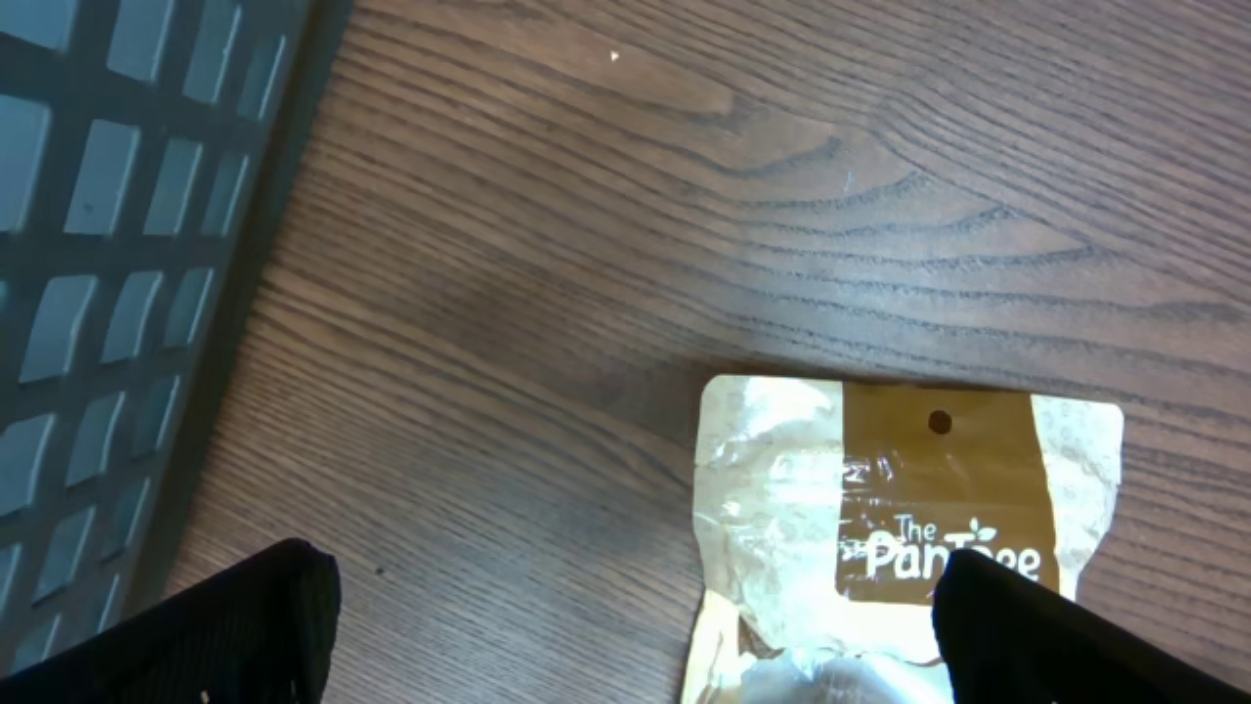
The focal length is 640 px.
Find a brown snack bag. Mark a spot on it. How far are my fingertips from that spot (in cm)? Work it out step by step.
Where the fingertips would meet: pixel (620, 578), depth ≈ 9.5 cm
Brown snack bag: pixel (862, 478), depth ≈ 18.8 cm
Ahead = object depth - fingertip depth = 18.8 - 9.5 = 9.3 cm
Right of the fingertips ≈ 7.1 cm
Down from the fingertips ≈ 0.3 cm
Total distance = √(ahead² + right² + down²) = √(9.3² + 7.1² + 0.3²) = 11.7 cm
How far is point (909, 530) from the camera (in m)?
0.189
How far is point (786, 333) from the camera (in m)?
0.229
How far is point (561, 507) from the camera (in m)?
0.244
